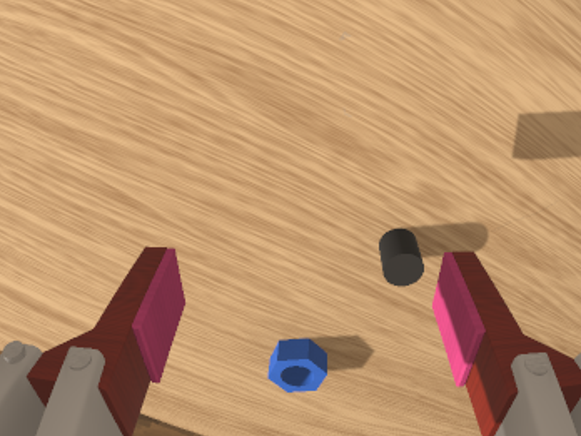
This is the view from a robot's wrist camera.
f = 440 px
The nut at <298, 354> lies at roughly 0.197 m from the camera.
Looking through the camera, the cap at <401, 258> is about 0.156 m away.
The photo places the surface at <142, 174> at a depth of 0.164 m.
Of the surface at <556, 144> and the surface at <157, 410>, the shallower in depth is the surface at <556, 144>.
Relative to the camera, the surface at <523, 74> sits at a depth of 0.132 m.
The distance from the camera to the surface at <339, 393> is 0.229 m.
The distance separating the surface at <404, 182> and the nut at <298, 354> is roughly 0.095 m.
